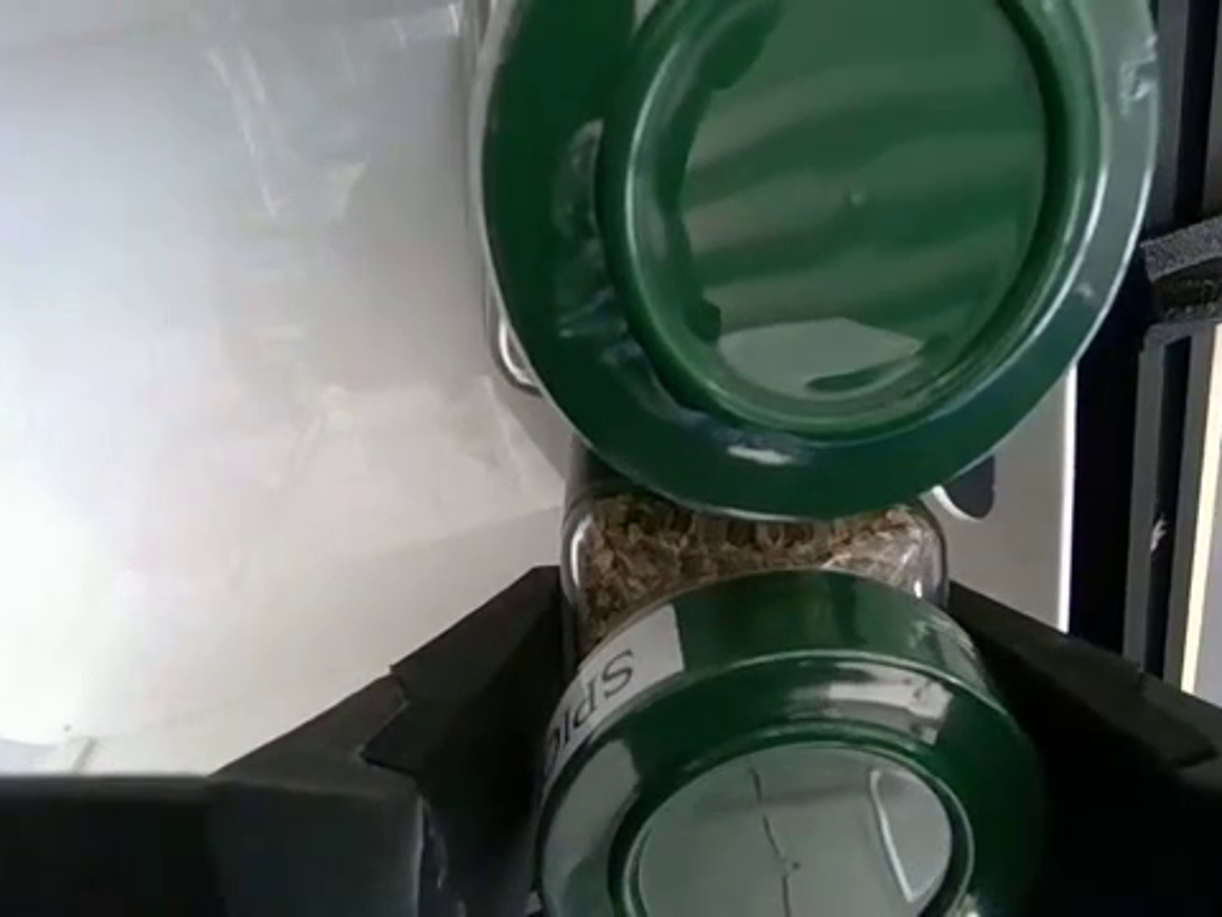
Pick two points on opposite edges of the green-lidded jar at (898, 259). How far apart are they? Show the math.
Physical size ≈ 4.5 cm
Opposite edges: (492, 259), (1126, 259)
Apparent size = 1126 - 492 = 634 px
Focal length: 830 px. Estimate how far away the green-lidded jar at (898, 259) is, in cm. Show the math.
Distance = focal length · physical size / apparent size = 830 · 4.5 / 634 = 5.9 cm
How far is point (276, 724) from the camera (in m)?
0.181
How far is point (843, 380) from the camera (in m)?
0.061
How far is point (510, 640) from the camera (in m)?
0.082
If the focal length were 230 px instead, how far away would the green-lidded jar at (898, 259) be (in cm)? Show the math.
Distance = focal length · physical size / apparent size = 230 · 4.5 / 634 = 1.6 cm
